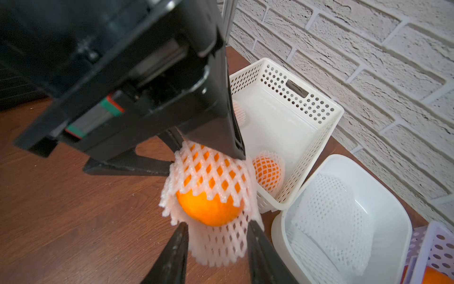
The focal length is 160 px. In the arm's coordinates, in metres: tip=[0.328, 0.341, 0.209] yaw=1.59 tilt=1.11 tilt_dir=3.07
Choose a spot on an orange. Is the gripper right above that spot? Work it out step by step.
Orange: at (209, 209)
Spot straight below the gripper: (218, 232)
Gap right in the picture ≈ -0.008 m
Gap up in the picture ≈ 0.009 m
Picture right, in the arm's axes = (cos(yaw), sin(yaw)) = (cos(1.59), sin(1.59)) = (-0.019, 1.000)
Picture up, in the arm's axes = (-sin(yaw), cos(yaw)) = (-1.000, -0.019)
Move = gap right * picture right + gap up * picture up = -0.008 * (-0.019, 1.000) + 0.009 * (-1.000, -0.019) = (-0.009, -0.008) m
Target = tip + move = (0.328, 0.341) + (-0.009, -0.008) = (0.319, 0.333) m
Length of the move = sqrt((-0.009)^2 + (-0.008)^2) = 0.012 m
Lined up (within 0.02 m)? 0.012 < 0.02, so yes
